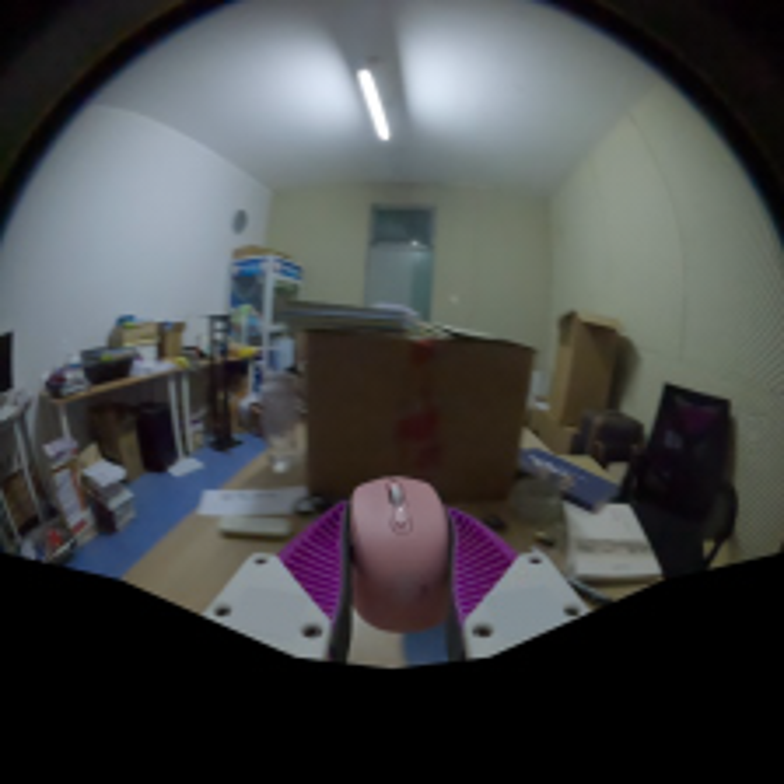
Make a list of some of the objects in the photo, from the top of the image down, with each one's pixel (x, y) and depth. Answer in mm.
brown cardboard box: [169, 337]; 1991 mm
brown cardboard box: [589, 344]; 1839 mm
clear plastic bottle: [278, 390]; 614 mm
brown cardboard box: [449, 414]; 531 mm
black bag: [607, 435]; 1494 mm
brown cardboard box: [561, 439]; 2000 mm
blue book: [582, 488]; 558 mm
white paper sheet: [264, 498]; 530 mm
clear glass jar: [537, 498]; 492 mm
white book: [610, 544]; 368 mm

